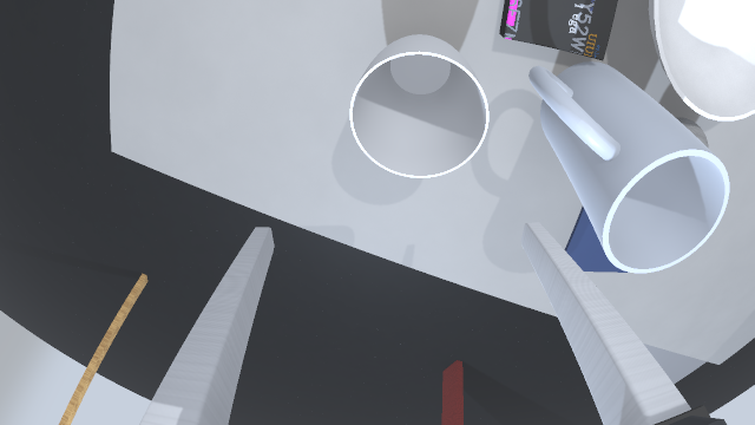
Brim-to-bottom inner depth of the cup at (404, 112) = 78 mm
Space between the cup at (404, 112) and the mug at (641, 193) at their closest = 25 mm
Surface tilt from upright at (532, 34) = 90°
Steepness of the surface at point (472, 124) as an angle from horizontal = 87°
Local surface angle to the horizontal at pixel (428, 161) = 89°
